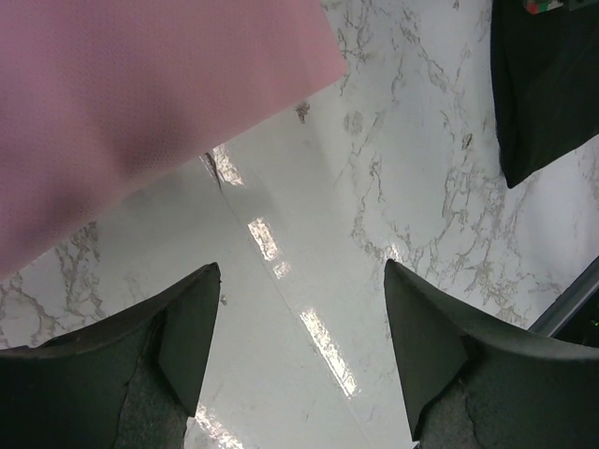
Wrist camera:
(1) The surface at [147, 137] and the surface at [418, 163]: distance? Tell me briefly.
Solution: About 16.5 cm.
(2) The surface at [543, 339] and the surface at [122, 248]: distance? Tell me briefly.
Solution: About 15.2 cm.
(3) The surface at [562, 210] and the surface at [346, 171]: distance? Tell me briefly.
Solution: About 25.3 cm.
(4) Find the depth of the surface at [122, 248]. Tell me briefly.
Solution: About 15.7 cm from the camera.
